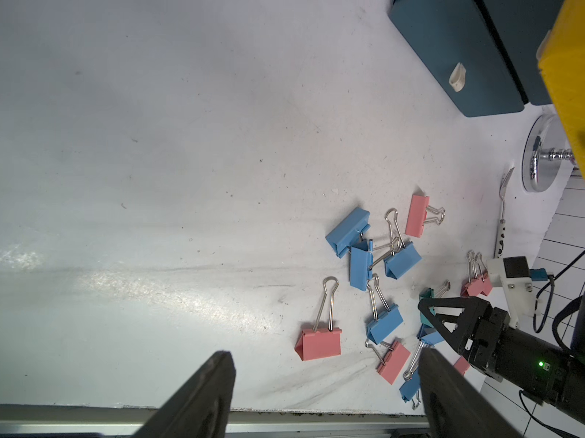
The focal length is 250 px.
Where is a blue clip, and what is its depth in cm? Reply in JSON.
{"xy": [344, 236], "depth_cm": 25.7}
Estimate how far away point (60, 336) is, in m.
0.160
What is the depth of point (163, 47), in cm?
15.9
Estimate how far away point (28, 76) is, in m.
0.131
